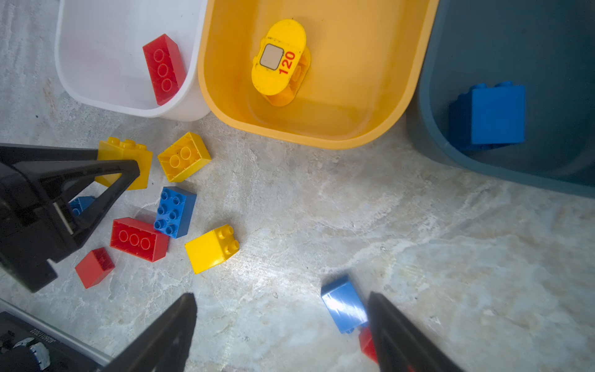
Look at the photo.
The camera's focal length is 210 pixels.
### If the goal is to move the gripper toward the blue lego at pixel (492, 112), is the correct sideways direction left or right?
right

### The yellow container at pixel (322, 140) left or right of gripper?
right

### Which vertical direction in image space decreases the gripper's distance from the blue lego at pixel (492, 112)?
up

